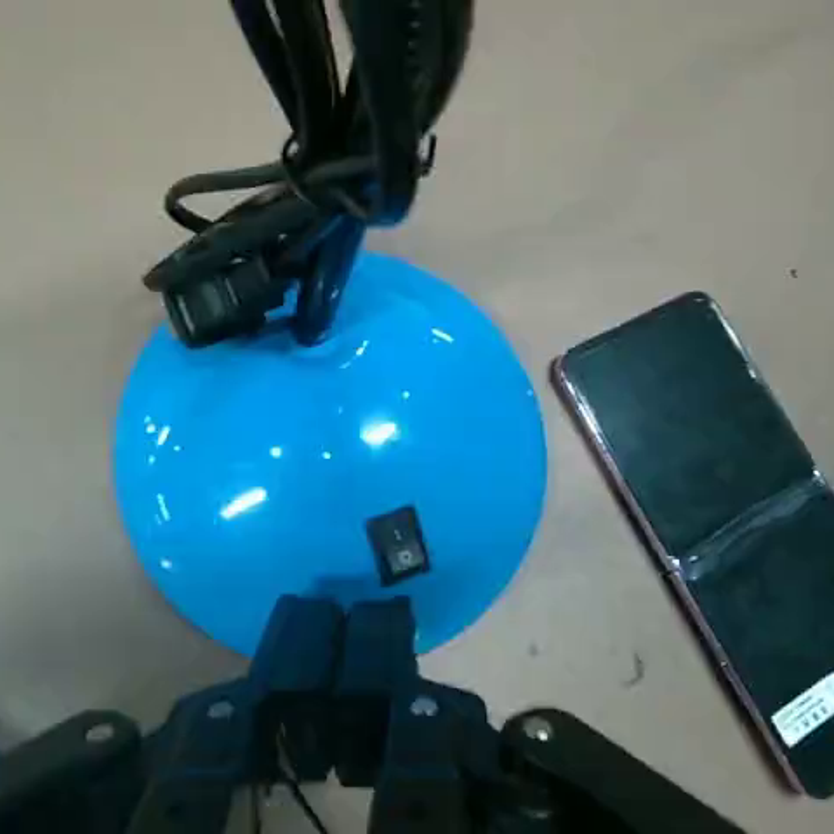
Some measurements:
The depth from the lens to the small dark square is 18 centimetres.
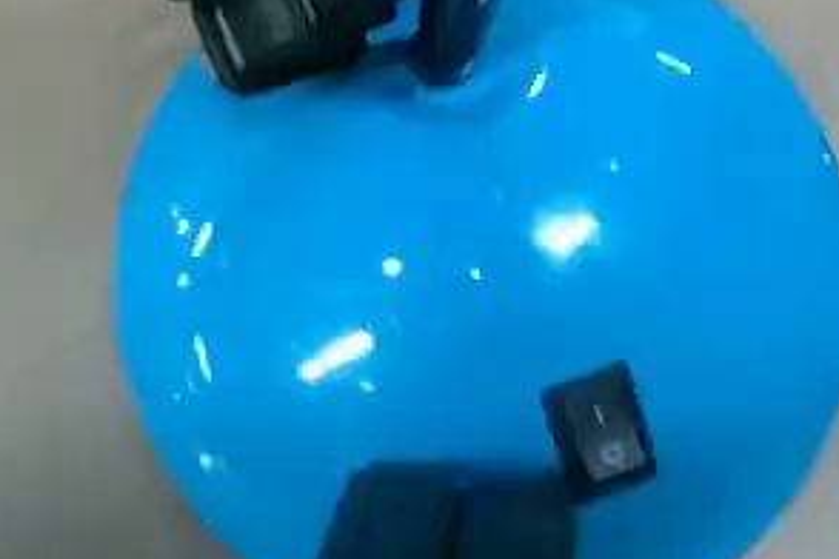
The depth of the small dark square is 17 centimetres.
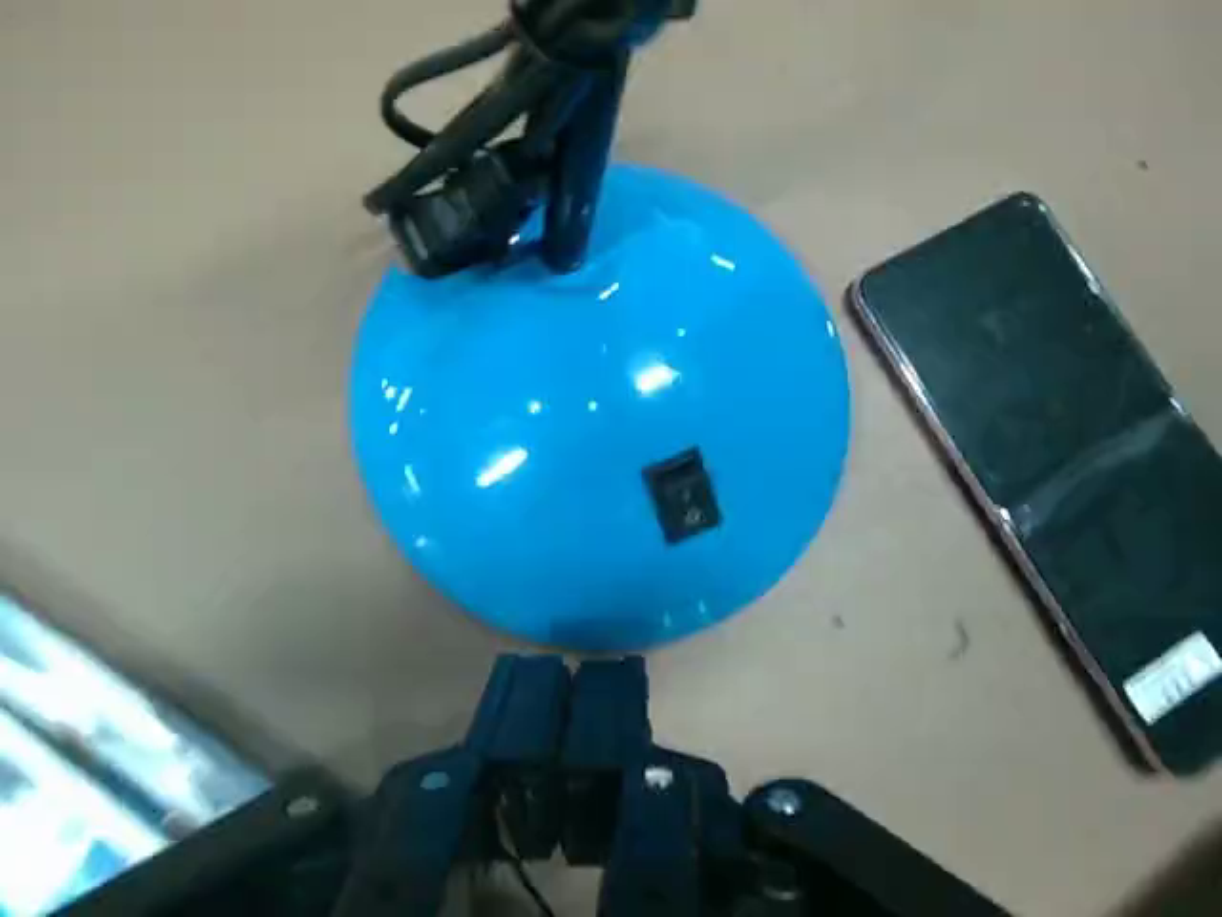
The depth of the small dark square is 17 centimetres.
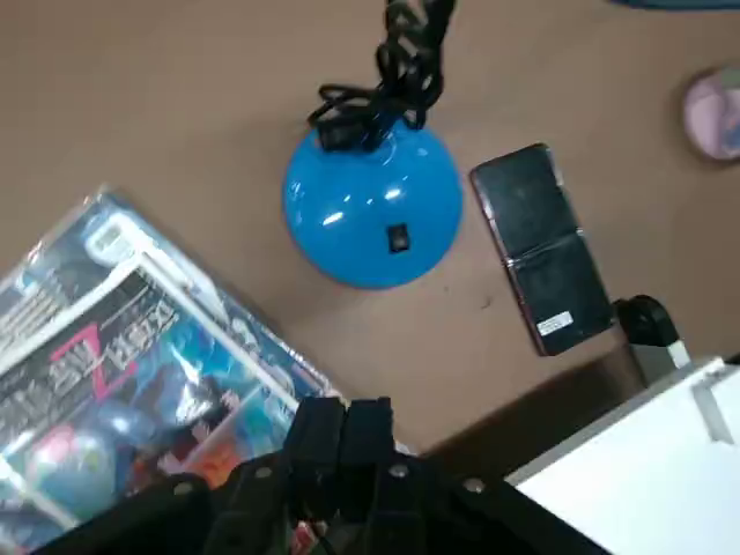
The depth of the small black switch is 32 centimetres.
